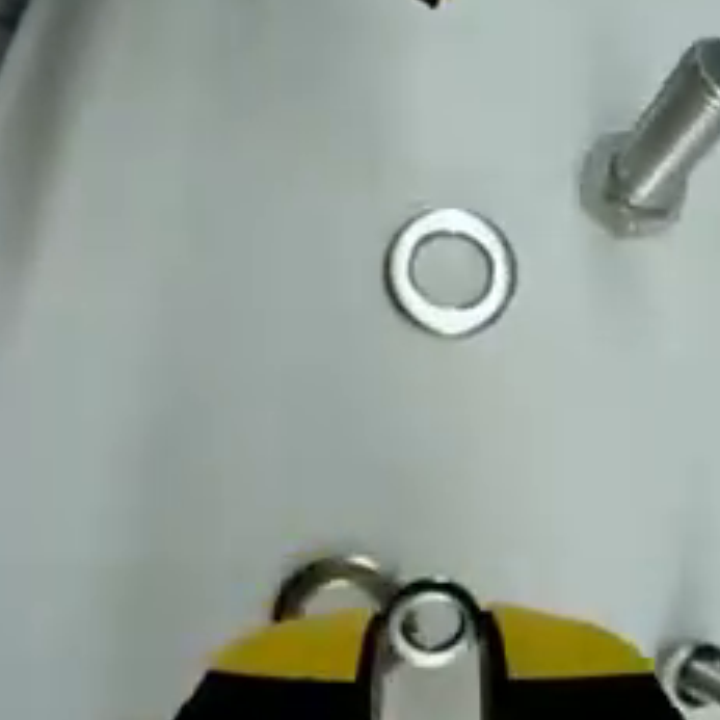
Prompt: How broad is the small washer @ column 447, row 322?
A. 7.0 cm
B. 3.4 cm
Response: B

Prompt: Need depth of the small washer @ column 447, row 322 from the camera.
A. 29.7 cm
B. 17.3 cm
Response: B

